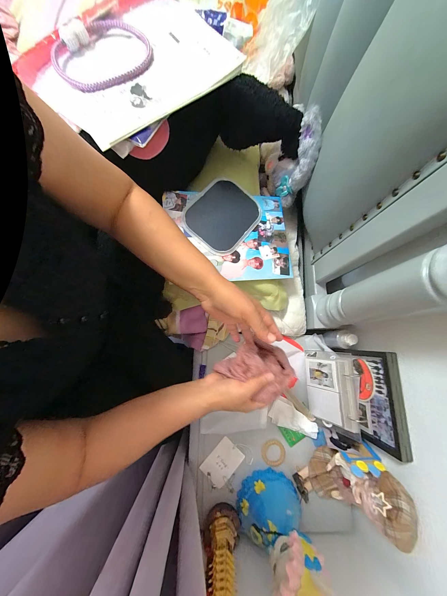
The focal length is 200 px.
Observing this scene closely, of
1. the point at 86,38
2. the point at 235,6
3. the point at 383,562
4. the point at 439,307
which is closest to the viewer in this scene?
the point at 439,307

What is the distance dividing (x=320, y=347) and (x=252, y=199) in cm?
41.7

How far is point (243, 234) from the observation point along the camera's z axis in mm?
458

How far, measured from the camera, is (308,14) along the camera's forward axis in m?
0.445

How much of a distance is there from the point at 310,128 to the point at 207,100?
7.97 inches

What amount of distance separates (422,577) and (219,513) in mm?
390

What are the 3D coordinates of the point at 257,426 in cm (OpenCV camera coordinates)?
(8.2, 31.5, 50.0)

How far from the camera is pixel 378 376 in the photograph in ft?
1.339

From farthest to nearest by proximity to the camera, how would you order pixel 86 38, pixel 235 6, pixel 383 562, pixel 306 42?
pixel 306 42 > pixel 235 6 > pixel 383 562 > pixel 86 38

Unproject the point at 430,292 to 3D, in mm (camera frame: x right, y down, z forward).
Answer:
(244, -7, 240)

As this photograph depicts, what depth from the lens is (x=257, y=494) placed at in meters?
0.450

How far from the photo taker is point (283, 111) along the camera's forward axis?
0.417m

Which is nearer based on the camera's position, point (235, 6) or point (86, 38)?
point (86, 38)

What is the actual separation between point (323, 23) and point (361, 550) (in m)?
1.258

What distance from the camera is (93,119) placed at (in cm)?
36.9

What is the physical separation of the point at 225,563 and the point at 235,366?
1.191ft

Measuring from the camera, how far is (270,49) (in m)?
0.468

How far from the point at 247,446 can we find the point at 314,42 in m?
1.139

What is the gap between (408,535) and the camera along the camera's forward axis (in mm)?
311

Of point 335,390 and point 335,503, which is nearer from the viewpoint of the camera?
point 335,390

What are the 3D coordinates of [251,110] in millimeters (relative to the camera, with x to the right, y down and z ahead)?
(57, -377, 411)

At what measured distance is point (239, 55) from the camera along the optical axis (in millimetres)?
331

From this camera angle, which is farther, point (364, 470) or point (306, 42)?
point (306, 42)
